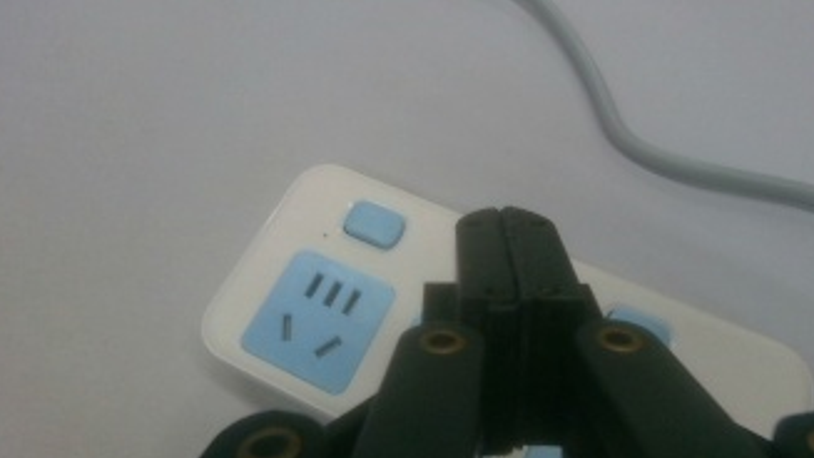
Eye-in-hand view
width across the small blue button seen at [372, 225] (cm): 1.3
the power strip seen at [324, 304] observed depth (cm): 15.7
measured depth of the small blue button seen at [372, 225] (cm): 16.8
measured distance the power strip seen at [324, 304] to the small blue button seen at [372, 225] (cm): 2.8
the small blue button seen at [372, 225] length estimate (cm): 1.8
